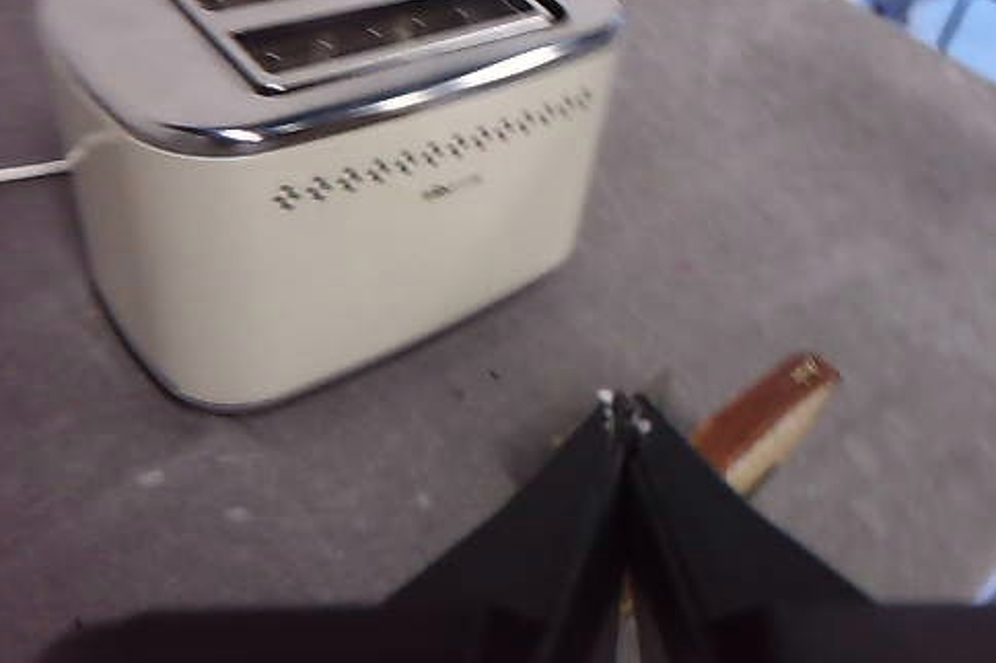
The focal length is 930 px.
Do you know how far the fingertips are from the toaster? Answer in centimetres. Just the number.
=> 27.1
